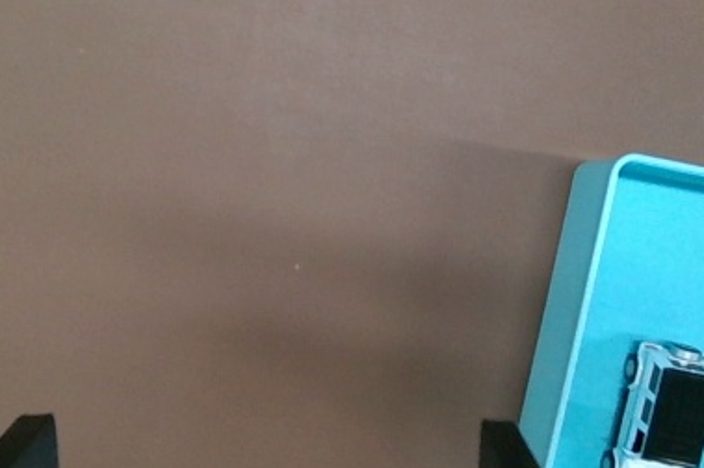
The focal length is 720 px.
Forward distance along the tool axis, fingertips to the bin at (569, 324) (cm)?
=> about 31.7 centimetres
Is the bin at (569, 324) left or right of the robot hand?
=> right
